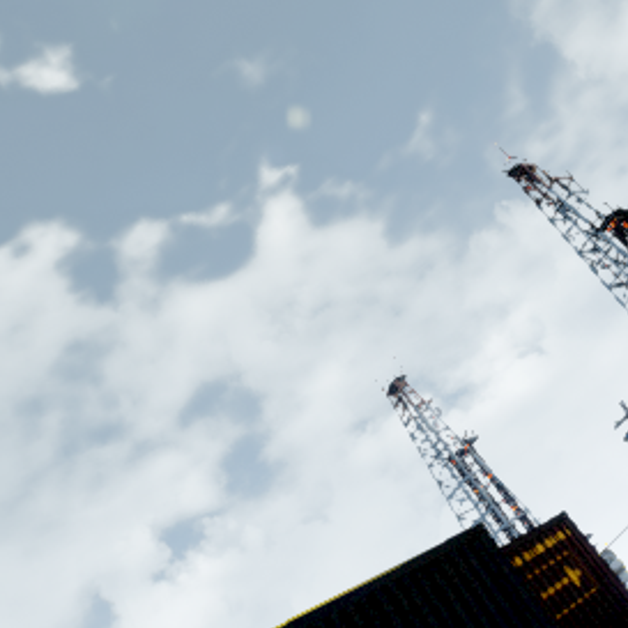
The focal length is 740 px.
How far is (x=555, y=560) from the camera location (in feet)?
56.7

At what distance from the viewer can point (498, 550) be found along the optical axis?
42.8 ft

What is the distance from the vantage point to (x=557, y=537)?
58.5 feet

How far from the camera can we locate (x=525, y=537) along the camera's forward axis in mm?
17356

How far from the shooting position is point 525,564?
1680 centimetres
